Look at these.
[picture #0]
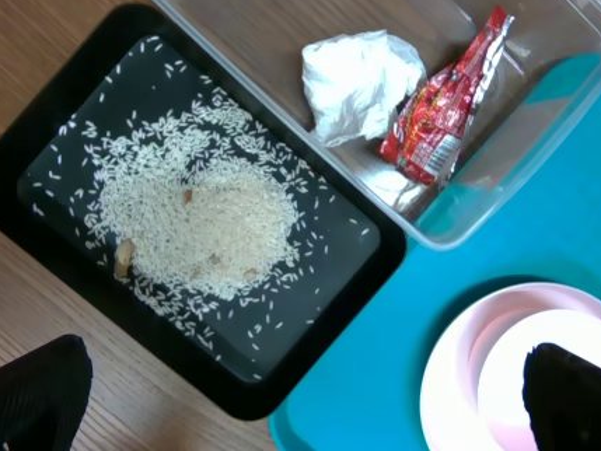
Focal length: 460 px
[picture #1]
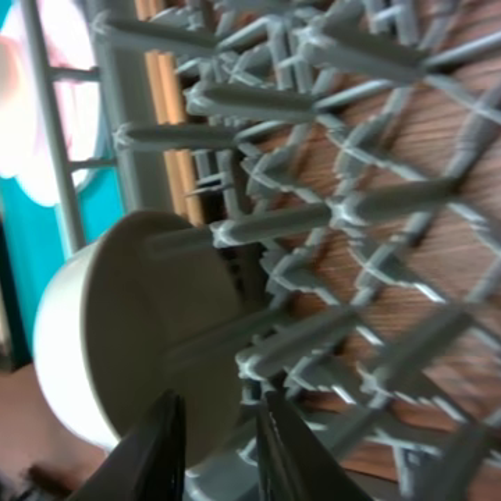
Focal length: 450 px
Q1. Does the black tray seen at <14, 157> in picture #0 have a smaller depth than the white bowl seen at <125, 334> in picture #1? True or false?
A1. False.

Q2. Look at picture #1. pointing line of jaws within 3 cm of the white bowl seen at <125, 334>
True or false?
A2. False.

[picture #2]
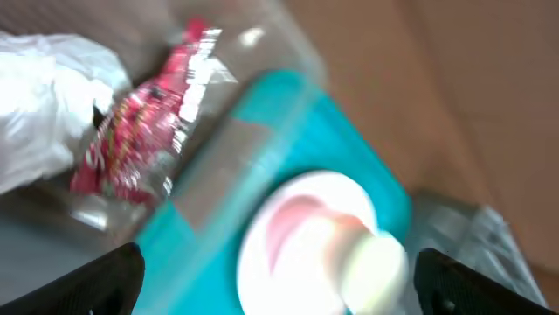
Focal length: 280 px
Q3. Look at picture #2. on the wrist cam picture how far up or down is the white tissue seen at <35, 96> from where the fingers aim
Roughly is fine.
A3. Up by 4 cm.

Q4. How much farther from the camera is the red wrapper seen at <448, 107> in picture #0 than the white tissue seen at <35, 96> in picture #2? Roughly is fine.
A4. 18 cm.

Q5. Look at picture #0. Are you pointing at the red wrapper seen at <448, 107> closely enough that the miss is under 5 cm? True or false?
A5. False.

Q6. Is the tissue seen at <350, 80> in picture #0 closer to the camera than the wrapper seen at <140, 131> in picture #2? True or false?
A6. False.

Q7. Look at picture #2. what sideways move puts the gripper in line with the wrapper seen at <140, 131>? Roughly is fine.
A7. Left by 10 cm.

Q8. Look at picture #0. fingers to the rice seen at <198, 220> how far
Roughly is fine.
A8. About 27 cm.

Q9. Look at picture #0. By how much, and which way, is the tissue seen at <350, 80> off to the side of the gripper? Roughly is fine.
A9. Right by 3 cm.

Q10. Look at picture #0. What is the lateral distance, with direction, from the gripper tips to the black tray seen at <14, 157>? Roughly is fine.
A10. Left by 22 cm.

